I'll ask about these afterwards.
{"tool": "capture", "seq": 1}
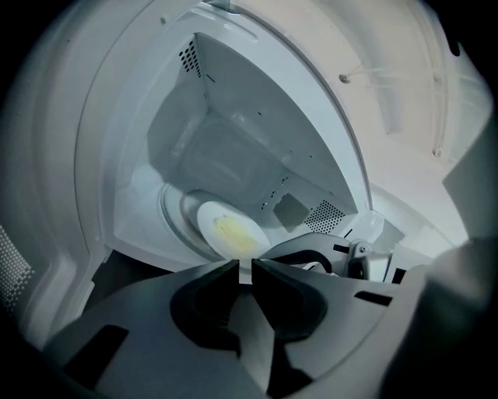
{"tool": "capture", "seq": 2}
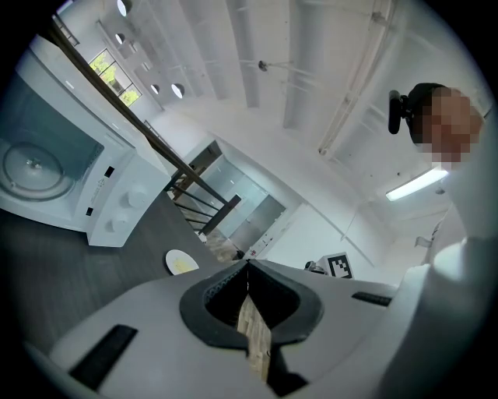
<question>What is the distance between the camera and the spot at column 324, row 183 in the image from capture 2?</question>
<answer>The range from the camera to the spot at column 324, row 183 in the image from capture 2 is 244.2 centimetres.</answer>
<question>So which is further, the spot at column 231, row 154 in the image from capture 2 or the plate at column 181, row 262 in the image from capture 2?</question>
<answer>Of the two, the spot at column 231, row 154 in the image from capture 2 and the plate at column 181, row 262 in the image from capture 2, the farther is the spot at column 231, row 154 in the image from capture 2.</answer>
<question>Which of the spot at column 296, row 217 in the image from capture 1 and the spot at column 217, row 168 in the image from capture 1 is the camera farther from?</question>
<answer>Comparing the spot at column 296, row 217 in the image from capture 1 with the spot at column 217, row 168 in the image from capture 1, the object at greater depth is the spot at column 217, row 168 in the image from capture 1.</answer>
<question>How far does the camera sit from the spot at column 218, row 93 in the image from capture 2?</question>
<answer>The camera sees the spot at column 218, row 93 in the image from capture 2 at a depth of 353.0 centimetres.</answer>
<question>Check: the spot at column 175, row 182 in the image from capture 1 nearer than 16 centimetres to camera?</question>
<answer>no</answer>
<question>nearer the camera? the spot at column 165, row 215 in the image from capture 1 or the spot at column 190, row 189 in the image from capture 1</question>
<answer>Depth-wise, of the spot at column 165, row 215 in the image from capture 1 and the spot at column 190, row 189 in the image from capture 1, the nearer is the spot at column 165, row 215 in the image from capture 1.</answer>
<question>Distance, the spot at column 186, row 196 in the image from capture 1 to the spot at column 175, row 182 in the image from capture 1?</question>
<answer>The vector from the spot at column 186, row 196 in the image from capture 1 to the spot at column 175, row 182 in the image from capture 1 has a length of 5.0 centimetres.</answer>
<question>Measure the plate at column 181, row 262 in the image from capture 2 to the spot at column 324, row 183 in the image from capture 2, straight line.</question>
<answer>Going straight from the plate at column 181, row 262 in the image from capture 2 to the spot at column 324, row 183 in the image from capture 2 covers 295.7 centimetres.</answer>
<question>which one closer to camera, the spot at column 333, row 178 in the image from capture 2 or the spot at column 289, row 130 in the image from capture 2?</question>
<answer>Weighing the spot at column 333, row 178 in the image from capture 2 against the spot at column 289, row 130 in the image from capture 2 for camera distance, the nearer is the spot at column 333, row 178 in the image from capture 2.</answer>
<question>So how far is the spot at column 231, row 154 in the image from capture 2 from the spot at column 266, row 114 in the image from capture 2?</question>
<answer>The distance from the spot at column 231, row 154 in the image from capture 2 to the spot at column 266, row 114 in the image from capture 2 is 207.8 centimetres.</answer>
